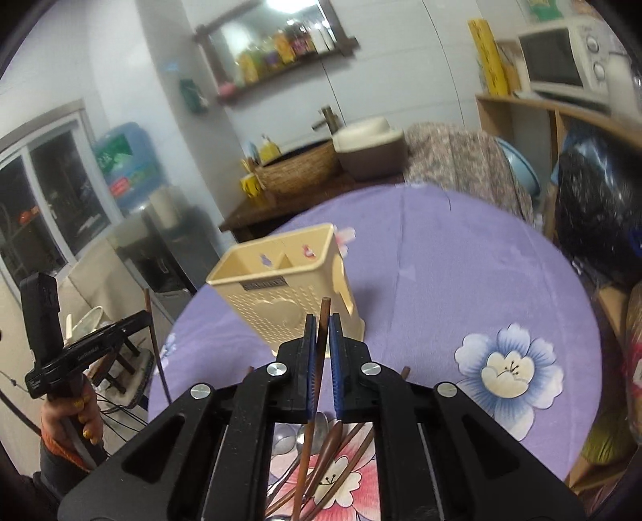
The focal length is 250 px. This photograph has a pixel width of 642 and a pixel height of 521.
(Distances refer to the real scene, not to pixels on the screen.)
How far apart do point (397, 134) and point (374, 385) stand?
0.772 meters

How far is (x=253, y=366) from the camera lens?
32.8cm

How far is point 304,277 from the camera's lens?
0.688ft

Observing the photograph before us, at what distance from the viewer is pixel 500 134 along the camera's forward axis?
0.881 m

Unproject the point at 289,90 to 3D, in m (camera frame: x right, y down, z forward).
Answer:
(-0.161, -0.837, 1.017)

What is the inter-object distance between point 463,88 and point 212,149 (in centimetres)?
125.9

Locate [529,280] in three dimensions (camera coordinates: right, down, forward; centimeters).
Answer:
(29.3, 3.1, 25.6)

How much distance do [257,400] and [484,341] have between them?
0.902 ft

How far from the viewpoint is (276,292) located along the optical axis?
229 mm

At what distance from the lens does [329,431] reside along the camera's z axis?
0.207 m

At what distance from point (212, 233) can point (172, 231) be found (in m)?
0.257

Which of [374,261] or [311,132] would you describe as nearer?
[374,261]

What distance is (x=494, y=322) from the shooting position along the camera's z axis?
0.242 metres

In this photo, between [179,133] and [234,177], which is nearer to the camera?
[179,133]

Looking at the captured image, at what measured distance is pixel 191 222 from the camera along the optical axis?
37.65 inches

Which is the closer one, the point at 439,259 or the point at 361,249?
the point at 439,259

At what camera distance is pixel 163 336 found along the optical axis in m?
1.101

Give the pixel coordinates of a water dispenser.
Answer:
(133, 160)
